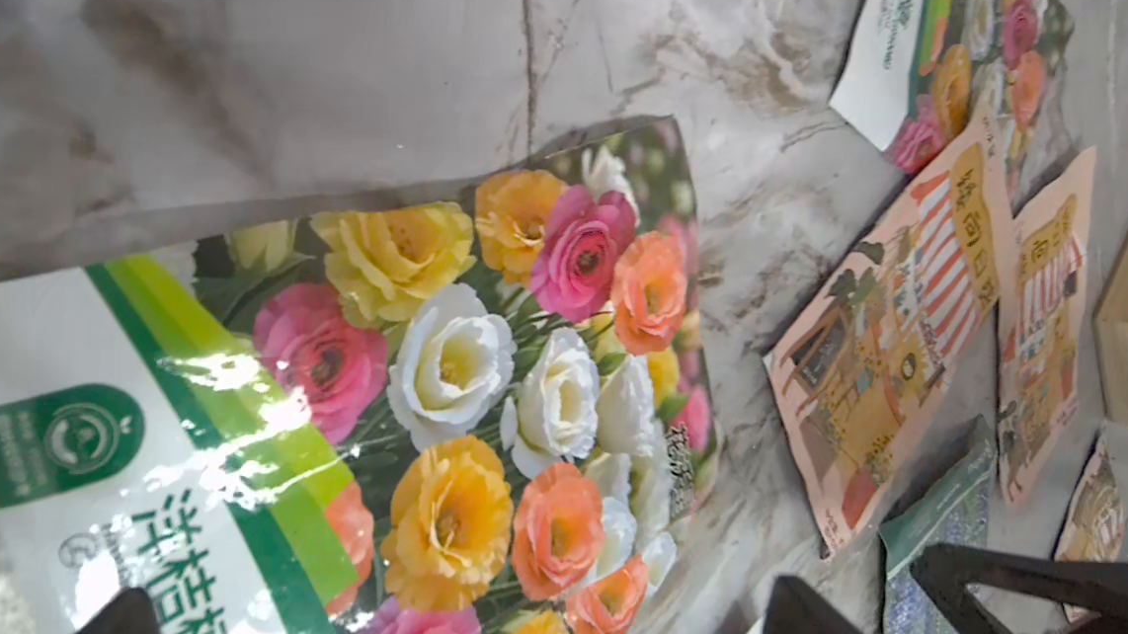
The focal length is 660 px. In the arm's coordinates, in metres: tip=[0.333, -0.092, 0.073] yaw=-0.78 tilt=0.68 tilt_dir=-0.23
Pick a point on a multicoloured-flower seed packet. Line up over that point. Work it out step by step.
Multicoloured-flower seed packet: at (356, 427)
Spot straight below the gripper: (317, 466)
Offset right in the picture ~ 0.009 m
Offset up in the picture ~ 0.006 m
Picture right, in the arm's axes = (cos(yaw), sin(yaw)) = (cos(-0.78), sin(-0.78)) = (0.711, -0.703)
Picture up, in the arm's axes = (-sin(yaw), cos(yaw)) = (0.703, 0.711)
Move = offset right * picture right + offset up * picture up = 0.009 * (0.711, -0.703) + 0.006 * (0.703, 0.711) = (0.011, -0.002) m
New position = tip + move = (0.333, -0.092) + (0.011, -0.002) = (0.344, -0.094) m
Distance to move = sqrt(0.011**2 + (-0.002)**2) = 0.011 m
Lined up to begin with (within 0.02 m)? 0.011 < 0.02, so yes
